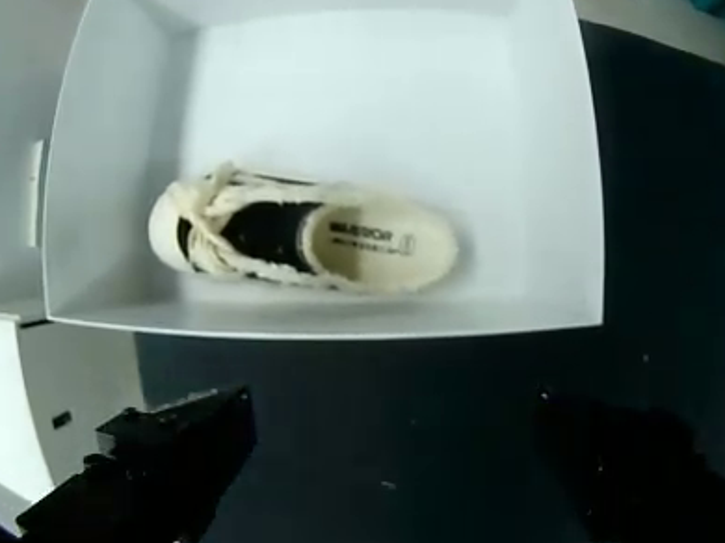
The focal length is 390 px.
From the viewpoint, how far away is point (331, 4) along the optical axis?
1.060ft

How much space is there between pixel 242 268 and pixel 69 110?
0.20m

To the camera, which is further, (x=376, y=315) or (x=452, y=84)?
(x=452, y=84)

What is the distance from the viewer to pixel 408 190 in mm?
337

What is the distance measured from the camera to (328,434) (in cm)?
35.3

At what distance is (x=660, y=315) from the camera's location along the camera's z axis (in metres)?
0.33

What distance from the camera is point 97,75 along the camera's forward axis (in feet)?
0.83

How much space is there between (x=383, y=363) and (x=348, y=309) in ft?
0.28

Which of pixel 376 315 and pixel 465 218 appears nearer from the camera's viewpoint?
pixel 376 315

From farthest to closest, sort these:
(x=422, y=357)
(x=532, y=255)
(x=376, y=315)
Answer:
(x=422, y=357)
(x=532, y=255)
(x=376, y=315)

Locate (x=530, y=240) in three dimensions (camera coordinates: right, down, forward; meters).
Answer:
(0.144, -0.026, 0.315)

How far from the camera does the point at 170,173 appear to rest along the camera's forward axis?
351 millimetres

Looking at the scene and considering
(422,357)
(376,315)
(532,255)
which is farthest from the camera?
(422,357)

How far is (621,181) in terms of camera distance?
324 millimetres

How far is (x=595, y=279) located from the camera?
0.650 feet

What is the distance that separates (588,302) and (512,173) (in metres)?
0.16

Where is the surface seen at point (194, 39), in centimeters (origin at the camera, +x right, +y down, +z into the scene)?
(-18.8, -24.7, 34.4)

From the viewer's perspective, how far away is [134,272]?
342 mm

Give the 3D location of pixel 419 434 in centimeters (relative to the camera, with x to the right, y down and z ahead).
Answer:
(5.2, 15.4, 34.7)

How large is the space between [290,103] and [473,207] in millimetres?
194

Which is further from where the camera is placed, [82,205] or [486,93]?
[486,93]

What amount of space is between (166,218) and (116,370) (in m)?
0.80

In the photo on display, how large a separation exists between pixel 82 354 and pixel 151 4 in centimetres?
93.5
